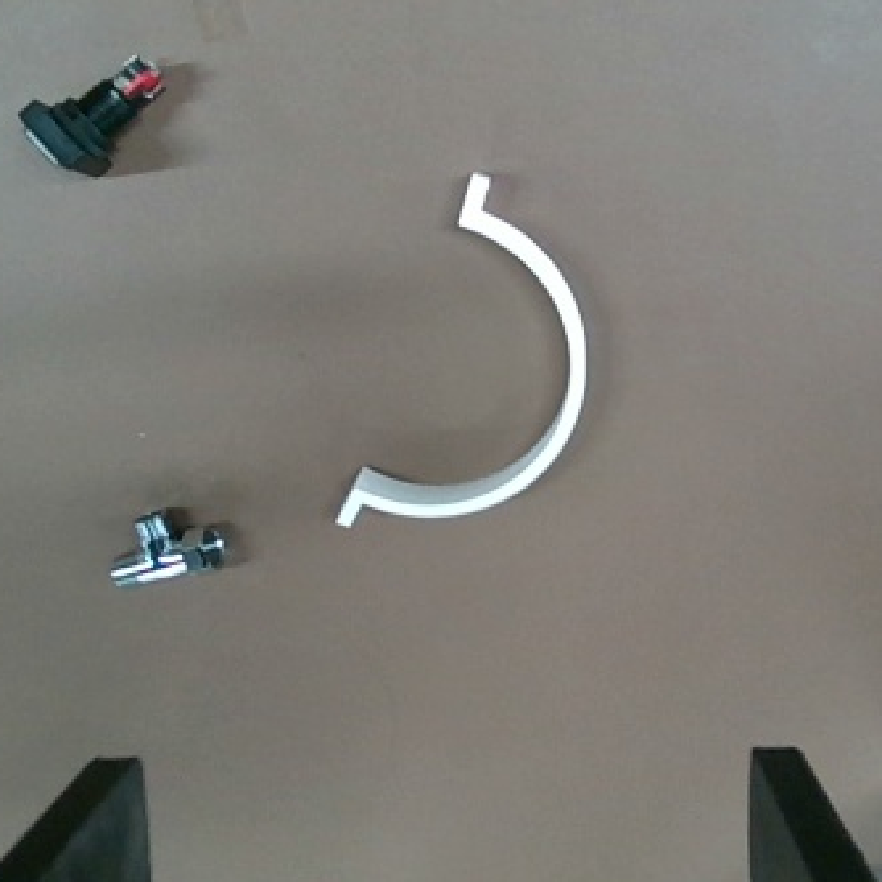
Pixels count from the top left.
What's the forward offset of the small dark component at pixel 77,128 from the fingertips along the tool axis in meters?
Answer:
0.316 m.
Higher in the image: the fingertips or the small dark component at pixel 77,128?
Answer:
The small dark component at pixel 77,128.
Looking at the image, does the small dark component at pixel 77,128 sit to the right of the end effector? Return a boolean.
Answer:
False
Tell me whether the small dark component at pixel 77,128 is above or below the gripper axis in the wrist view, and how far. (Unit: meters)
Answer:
Up: 0.155 m.
